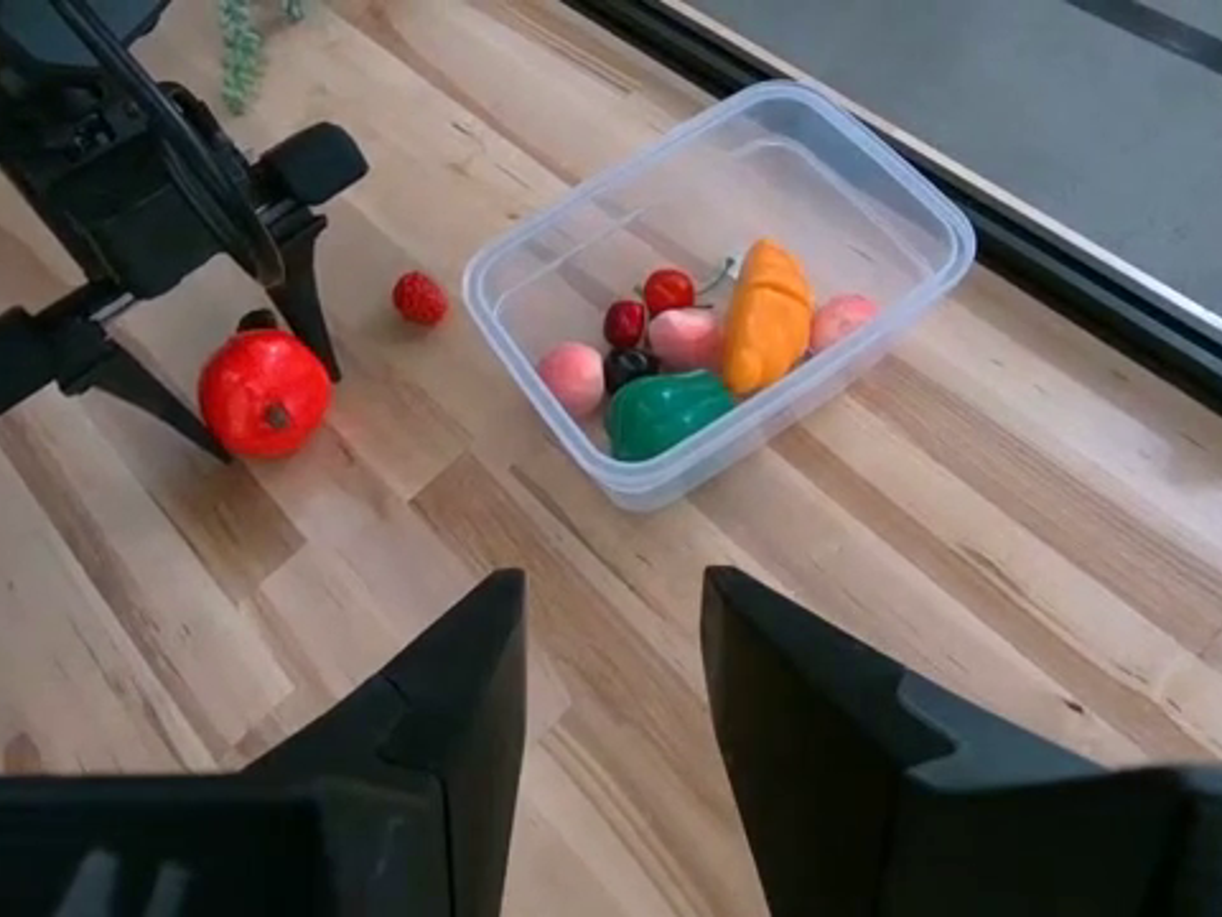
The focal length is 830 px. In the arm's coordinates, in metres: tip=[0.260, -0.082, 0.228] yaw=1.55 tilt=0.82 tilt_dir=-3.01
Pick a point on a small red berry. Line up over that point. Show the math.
Small red berry: at (418, 294)
Going straight down, the gripper lands at: (670, 769)
Gap right in the image ≈ -0.110 m
Gap up in the image ≈ 0.220 m
Image right, in the arm's axes = (cos(yaw), sin(yaw)) = (cos(1.55), sin(1.55)) = (0.021, 1.000)
Image up, in the arm's axes = (-sin(yaw), cos(yaw)) = (-1.000, 0.021)
Move = gap right * image right + gap up * image up = -0.110 * (0.021, 1.000) + 0.220 * (-1.000, 0.021) = (-0.222, -0.105) m
Target = tip + move = (0.260, -0.082) + (-0.222, -0.105) = (0.038, -0.187) m
Length of the move = sqrt((-0.222)^2 + (-0.105)^2) = 0.246 m
Already lined up (within 0.02 m)? 0.246 >= 0.02, so no
